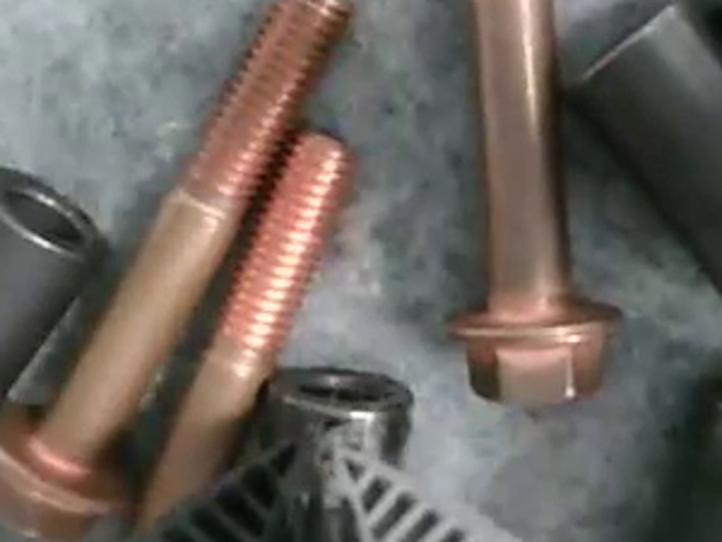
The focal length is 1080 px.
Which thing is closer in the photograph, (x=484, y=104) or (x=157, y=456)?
(x=484, y=104)

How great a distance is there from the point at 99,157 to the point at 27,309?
0.072 feet

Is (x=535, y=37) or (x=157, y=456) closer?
(x=535, y=37)

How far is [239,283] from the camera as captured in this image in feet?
0.44

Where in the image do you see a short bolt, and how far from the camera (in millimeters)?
(263, 295), 133 millimeters

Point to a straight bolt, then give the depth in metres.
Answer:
(513,78), 0.122 metres

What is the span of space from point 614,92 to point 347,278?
4.2 centimetres

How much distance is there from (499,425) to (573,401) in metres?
0.01

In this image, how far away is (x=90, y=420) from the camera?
0.450 ft

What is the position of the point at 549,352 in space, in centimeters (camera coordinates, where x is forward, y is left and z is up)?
(12.4, -2.2, -0.9)

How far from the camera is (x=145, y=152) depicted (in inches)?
5.43

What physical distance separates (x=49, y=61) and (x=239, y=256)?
0.110 feet

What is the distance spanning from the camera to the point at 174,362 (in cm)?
14.5

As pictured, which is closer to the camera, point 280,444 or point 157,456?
point 280,444

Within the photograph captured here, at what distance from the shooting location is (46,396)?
0.488ft

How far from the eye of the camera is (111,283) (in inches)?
5.64

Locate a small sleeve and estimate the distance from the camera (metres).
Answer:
(335, 398), 0.133 metres

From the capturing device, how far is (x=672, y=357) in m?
0.14

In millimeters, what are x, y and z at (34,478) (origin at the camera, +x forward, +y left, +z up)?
(135, 40, -25)

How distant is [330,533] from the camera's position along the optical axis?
0.386 ft
